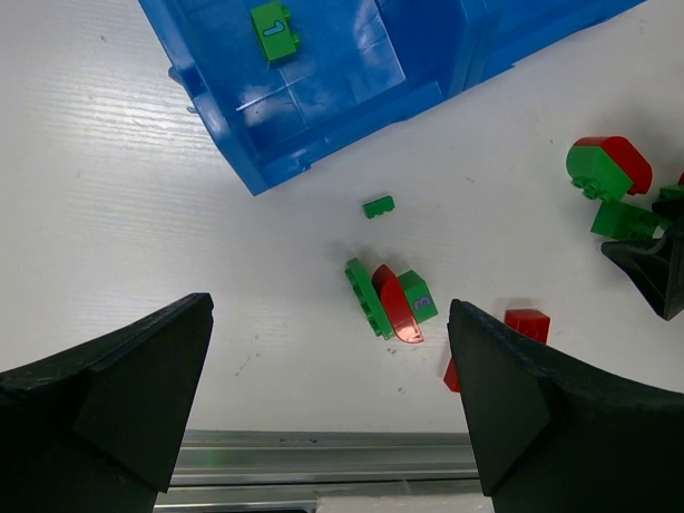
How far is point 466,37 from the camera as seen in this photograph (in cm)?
22.8

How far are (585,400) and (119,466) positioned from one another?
3.54 inches

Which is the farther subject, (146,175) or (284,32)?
(146,175)

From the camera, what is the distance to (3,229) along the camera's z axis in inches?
12.10

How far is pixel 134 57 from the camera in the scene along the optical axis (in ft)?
0.966

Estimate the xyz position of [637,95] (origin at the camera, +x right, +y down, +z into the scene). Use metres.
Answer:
(0.250, -0.136, 0.364)

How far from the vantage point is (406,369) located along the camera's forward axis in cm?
39.3

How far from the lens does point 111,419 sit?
8.8 cm

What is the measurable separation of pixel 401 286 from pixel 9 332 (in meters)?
0.299

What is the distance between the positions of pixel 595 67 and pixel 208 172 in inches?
12.58

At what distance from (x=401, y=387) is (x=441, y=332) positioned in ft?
0.204

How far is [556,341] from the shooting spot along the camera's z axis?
0.414 m

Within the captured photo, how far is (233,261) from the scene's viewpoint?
0.341 metres

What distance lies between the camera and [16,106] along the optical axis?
0.951 feet

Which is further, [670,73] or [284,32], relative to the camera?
[670,73]

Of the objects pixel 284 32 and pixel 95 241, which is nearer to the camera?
pixel 284 32

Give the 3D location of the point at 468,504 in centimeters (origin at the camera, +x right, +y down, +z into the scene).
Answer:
(12.8, 25.1, 43.8)

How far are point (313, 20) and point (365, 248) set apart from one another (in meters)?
0.171

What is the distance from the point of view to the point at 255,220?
336mm

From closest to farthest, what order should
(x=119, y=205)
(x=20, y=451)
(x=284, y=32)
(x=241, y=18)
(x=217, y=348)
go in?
1. (x=20, y=451)
2. (x=284, y=32)
3. (x=241, y=18)
4. (x=119, y=205)
5. (x=217, y=348)

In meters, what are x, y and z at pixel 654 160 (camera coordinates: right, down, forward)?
(0.278, -0.086, 0.383)

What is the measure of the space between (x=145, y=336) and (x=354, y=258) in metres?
0.261

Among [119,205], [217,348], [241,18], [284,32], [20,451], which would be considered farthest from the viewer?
[217,348]
